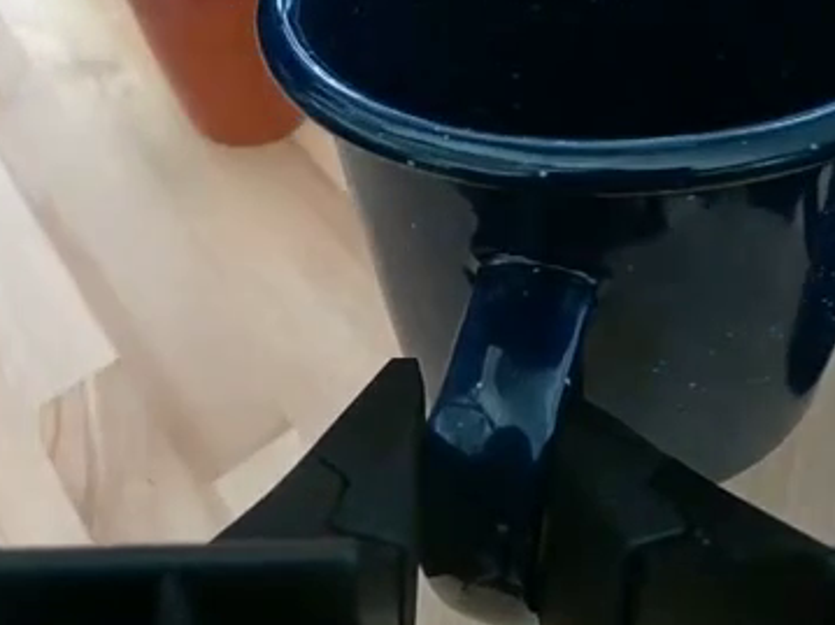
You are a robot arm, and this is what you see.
After rotating this photo by 180 degrees, is the handle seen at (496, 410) to the left or right of the dark mug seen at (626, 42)? -> right
Which direction, right or left, should a viewer glance to move from the dark mug over to the handle in this picture? -> left
Does the dark mug miss out on being the less distant of it and the handle from the lens? -> yes
Which of the dark mug or the handle could the wrist camera touch with a longer straight move? -> the dark mug
